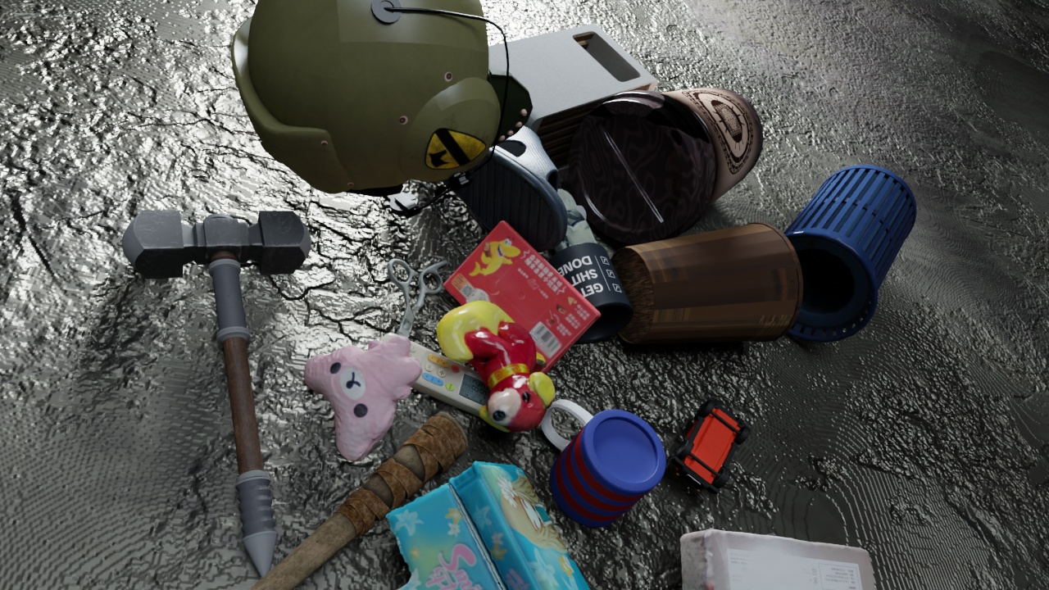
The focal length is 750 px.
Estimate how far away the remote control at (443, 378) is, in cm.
67.0
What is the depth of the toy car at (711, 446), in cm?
71.6
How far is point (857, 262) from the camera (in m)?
0.863
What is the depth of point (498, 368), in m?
0.636
